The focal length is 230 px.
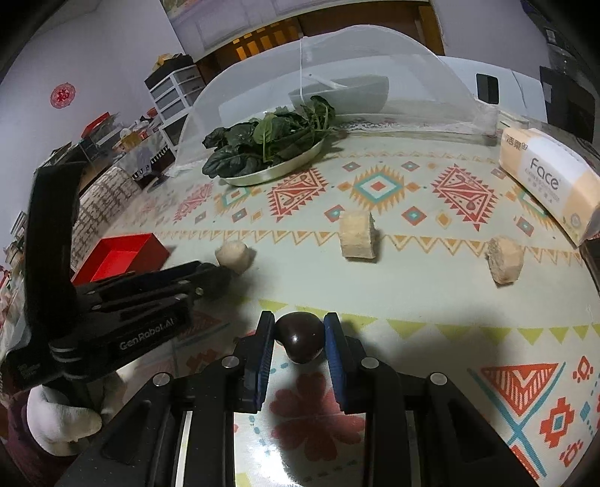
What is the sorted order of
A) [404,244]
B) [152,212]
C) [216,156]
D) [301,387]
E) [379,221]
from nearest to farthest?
[301,387]
[404,244]
[379,221]
[216,156]
[152,212]

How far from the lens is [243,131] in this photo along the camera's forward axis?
282 millimetres

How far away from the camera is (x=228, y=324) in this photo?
0.162 metres

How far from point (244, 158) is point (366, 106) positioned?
0.200 m

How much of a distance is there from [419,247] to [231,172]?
0.812 feet

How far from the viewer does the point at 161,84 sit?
3.273ft

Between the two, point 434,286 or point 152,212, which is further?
point 152,212

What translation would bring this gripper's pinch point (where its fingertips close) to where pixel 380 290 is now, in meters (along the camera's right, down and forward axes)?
(0.054, -0.015, 0.013)

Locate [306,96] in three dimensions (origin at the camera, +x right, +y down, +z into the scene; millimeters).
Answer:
(15, -244, 284)

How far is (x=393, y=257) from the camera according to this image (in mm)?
156

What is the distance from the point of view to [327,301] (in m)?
0.151

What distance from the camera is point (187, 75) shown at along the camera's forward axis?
102.1 centimetres

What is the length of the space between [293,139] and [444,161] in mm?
185

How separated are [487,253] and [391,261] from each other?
7.9 cm

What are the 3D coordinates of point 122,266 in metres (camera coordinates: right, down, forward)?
(-0.268, 0.013, 0.280)

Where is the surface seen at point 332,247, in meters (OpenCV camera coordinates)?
(0.029, -0.009, 0.181)

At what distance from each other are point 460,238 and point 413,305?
2.87 inches

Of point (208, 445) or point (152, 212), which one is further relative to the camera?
point (152, 212)

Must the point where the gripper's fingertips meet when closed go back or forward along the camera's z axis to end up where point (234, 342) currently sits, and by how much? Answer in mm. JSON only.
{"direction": "forward", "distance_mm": 21}

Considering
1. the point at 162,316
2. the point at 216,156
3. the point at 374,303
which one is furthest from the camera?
the point at 216,156

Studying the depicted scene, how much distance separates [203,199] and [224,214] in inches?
3.40

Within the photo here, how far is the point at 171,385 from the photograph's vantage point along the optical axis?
61mm

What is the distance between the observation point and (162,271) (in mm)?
164

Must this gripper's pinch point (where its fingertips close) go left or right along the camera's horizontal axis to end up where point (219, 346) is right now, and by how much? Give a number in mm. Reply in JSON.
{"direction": "left", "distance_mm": 57}

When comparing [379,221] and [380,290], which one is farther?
[379,221]

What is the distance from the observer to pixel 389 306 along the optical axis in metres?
0.134

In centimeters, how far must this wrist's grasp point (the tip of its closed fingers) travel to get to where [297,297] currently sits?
3.2
